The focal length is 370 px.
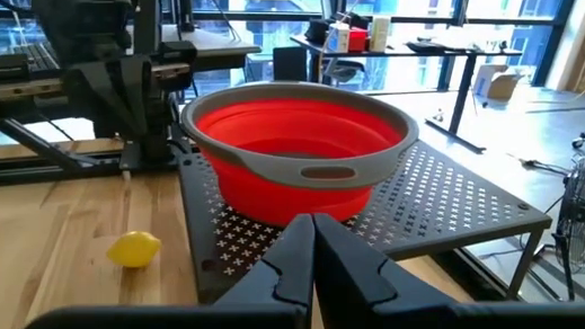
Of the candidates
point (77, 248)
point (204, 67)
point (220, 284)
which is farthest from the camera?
point (204, 67)

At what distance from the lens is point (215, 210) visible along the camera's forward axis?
32.3cm

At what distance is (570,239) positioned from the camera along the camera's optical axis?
157.6cm

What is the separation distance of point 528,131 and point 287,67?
2.345 meters

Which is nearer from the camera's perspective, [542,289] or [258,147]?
[258,147]

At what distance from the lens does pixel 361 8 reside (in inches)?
153.43

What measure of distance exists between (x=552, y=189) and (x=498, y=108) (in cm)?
190.0

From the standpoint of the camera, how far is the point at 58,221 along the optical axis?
517 mm

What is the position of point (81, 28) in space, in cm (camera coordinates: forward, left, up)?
(30.7, 18.1, 11.7)

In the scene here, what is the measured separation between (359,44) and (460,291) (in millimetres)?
2294

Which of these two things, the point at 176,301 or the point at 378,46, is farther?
the point at 378,46

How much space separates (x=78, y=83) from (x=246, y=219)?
7.18 inches

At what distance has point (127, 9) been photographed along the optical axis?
31.2 cm

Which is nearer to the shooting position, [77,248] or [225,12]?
[77,248]

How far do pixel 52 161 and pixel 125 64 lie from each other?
390mm

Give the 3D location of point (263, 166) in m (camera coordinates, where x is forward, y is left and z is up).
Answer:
(0.230, 0.019, -0.001)

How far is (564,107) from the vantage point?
425.7cm

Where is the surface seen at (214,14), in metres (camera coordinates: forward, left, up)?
(3.632, 0.778, 1.502)

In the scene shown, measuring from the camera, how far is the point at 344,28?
96.15 inches

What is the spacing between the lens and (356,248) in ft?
0.263

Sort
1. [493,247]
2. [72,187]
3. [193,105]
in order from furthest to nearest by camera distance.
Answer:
[493,247] > [72,187] > [193,105]

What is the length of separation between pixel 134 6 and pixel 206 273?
240mm

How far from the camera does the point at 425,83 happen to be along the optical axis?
4.195 m
